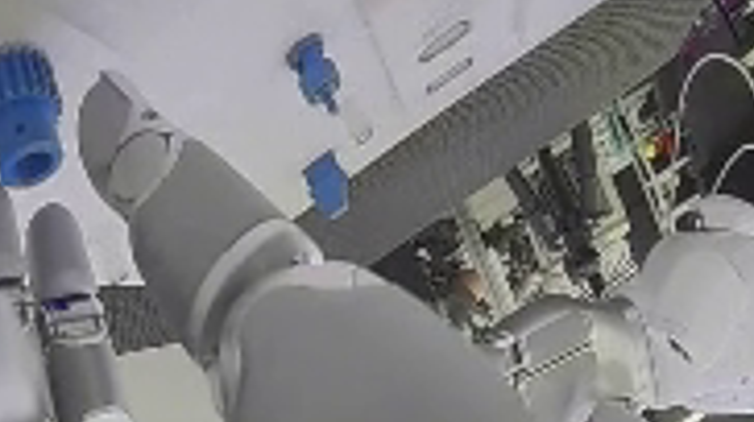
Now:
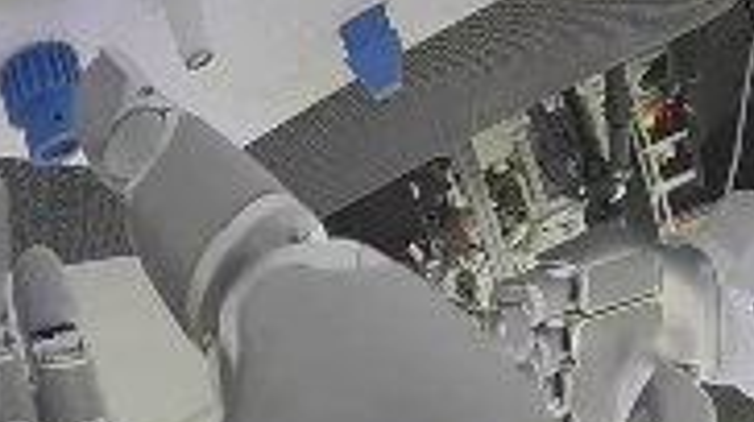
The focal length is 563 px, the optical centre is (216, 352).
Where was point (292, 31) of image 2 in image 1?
[265, 183]
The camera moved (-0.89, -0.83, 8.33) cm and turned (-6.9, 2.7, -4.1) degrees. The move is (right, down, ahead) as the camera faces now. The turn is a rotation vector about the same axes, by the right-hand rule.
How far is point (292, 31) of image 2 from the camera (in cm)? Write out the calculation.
In image 1: (265, 183)
Lens distortion: too large to triangulate
Depth ≈ 18.6 cm
